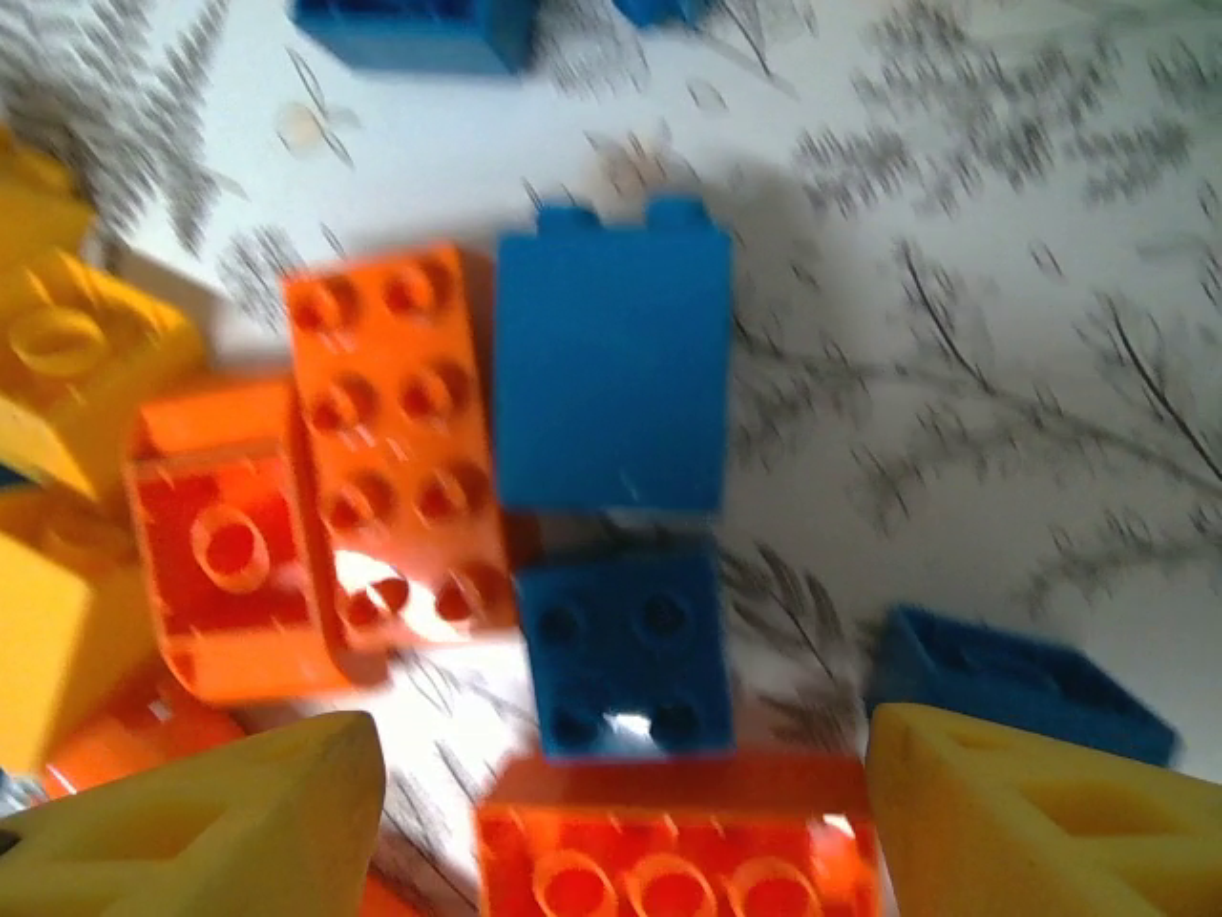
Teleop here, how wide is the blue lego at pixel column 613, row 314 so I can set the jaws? 1.2 inches
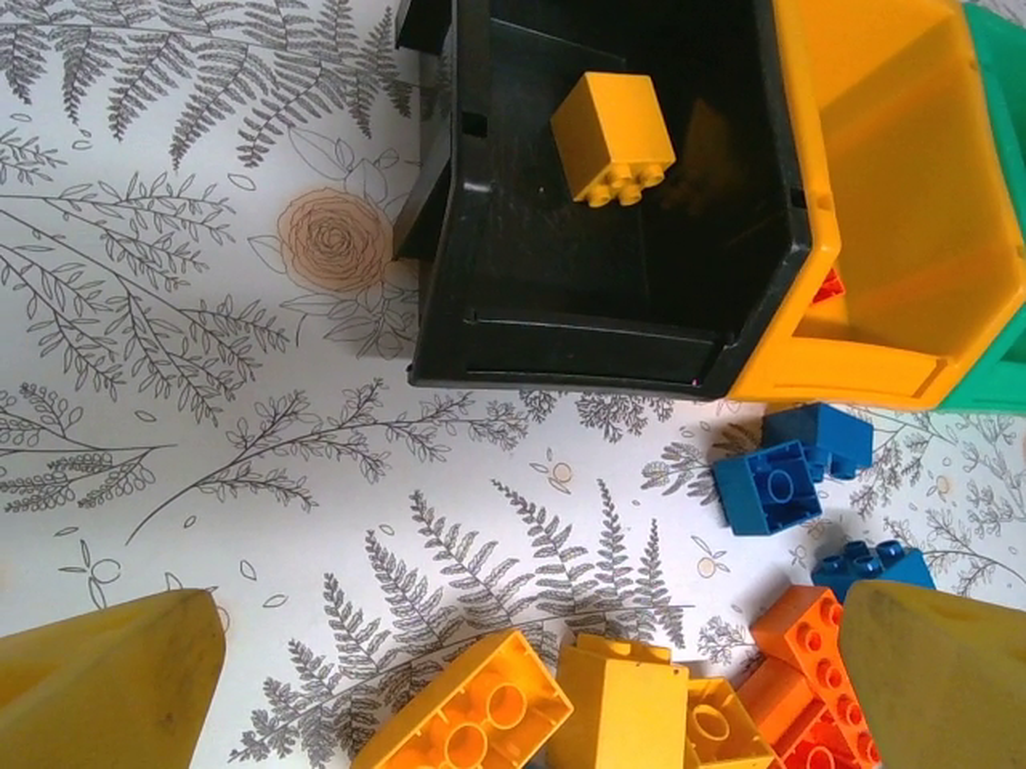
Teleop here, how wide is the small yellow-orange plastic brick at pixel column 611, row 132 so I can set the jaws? 1.7 inches
